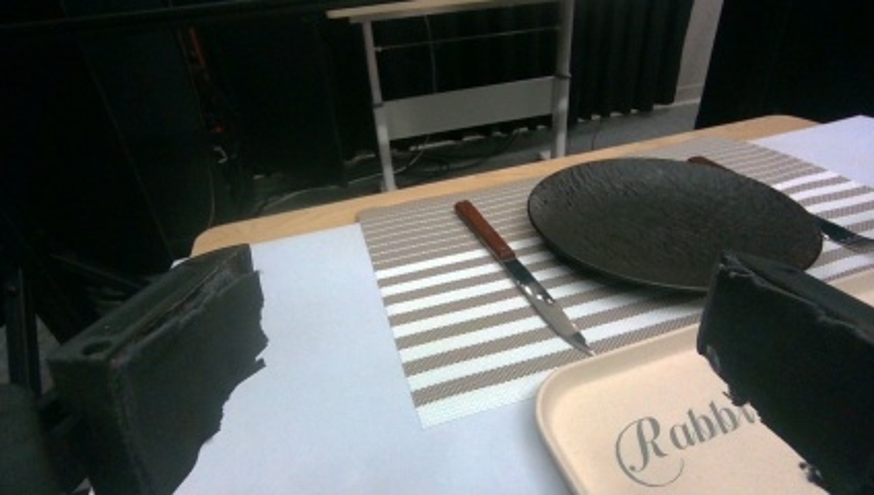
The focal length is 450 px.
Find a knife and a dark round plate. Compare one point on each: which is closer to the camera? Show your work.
Knife: at (522, 273), depth ≈ 33.2 cm
Dark round plate: at (668, 215), depth ≈ 37.5 cm
Comparison: 33.2 < 37.5
Closer to the camera: knife
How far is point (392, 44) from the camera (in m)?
1.834
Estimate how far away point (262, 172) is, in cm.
196.5
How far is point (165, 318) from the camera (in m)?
0.067
